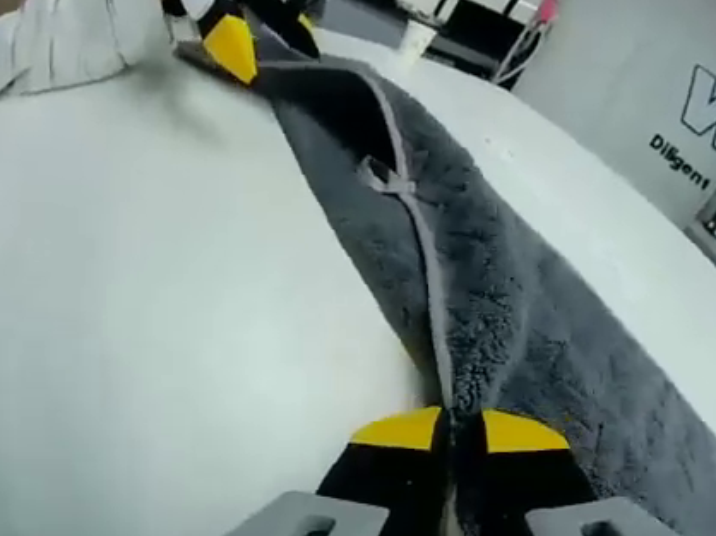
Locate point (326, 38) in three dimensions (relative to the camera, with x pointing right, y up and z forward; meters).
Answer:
(-0.086, 0.432, 0.598)

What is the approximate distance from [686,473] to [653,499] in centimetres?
4.5

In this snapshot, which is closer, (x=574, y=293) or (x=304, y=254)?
(x=304, y=254)

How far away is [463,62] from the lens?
7.709 ft

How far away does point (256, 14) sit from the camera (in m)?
0.289

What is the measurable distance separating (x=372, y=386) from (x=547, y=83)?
2875 mm

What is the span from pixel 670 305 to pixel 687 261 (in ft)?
0.976

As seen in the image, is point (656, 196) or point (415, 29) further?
point (656, 196)

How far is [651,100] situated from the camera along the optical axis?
1672 mm

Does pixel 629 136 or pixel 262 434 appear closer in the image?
pixel 262 434

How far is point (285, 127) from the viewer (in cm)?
26.8

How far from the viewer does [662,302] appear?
284 millimetres

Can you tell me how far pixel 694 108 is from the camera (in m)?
1.433

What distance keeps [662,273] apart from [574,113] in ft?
7.953

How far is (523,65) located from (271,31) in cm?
262.3

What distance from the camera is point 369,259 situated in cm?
19.0

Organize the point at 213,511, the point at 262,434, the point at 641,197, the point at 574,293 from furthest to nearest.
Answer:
the point at 641,197
the point at 574,293
the point at 262,434
the point at 213,511

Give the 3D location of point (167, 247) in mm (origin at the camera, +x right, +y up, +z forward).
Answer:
(-91, 8, 153)

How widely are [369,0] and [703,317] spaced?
3.022m

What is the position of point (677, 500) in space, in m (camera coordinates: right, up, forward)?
(0.156, -0.134, 0.106)

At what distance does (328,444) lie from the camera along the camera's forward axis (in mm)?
116

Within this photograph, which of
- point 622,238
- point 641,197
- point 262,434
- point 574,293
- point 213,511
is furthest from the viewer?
point 641,197

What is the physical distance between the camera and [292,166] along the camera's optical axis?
0.234 meters
